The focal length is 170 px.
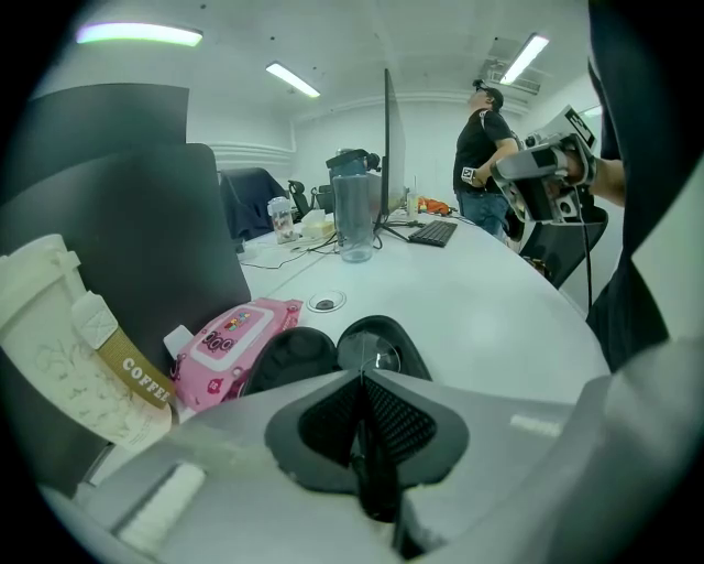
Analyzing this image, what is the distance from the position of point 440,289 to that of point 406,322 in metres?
0.116

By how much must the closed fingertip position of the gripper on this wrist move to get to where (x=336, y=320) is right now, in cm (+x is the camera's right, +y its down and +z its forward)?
(-3.6, -0.4, 12.4)

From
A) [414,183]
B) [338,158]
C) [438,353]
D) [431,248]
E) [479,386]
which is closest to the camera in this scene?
[479,386]

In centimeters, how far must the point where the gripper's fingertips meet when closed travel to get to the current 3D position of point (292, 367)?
8.7

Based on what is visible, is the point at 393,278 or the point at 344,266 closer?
the point at 393,278

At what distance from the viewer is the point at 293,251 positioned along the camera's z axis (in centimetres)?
52.1

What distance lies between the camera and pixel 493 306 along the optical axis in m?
0.229

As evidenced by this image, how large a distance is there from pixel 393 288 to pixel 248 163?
350.6cm

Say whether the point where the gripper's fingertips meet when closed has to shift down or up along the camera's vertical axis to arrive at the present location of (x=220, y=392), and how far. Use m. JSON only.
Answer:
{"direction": "down", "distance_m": 0.037}

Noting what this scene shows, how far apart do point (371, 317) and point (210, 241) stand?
215mm

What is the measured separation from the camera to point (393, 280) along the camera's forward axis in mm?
323

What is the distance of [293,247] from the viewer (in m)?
0.558

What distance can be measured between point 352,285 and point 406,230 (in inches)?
19.33

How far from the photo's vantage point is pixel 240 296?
21.4 cm

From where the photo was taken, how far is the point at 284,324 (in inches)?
7.27

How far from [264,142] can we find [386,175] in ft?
11.437

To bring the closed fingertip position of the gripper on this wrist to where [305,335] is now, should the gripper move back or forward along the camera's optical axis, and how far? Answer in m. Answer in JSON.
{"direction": "forward", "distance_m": 0.059}

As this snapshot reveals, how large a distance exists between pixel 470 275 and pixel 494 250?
0.264 m

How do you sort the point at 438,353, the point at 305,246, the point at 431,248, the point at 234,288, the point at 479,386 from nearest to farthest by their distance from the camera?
the point at 479,386 < the point at 438,353 < the point at 234,288 < the point at 431,248 < the point at 305,246

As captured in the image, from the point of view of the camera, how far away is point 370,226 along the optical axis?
38.7 centimetres

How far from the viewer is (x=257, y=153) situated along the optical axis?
2.222m

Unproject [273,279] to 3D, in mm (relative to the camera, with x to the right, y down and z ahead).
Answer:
(-189, -14, 358)

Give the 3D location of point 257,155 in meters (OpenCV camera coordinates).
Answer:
(-1.746, -2.320, 2.264)

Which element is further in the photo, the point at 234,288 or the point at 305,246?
the point at 305,246

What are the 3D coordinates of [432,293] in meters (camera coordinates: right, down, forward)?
(0.135, 0.014, 0.275)

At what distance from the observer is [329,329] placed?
0.711 ft

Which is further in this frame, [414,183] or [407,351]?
[414,183]
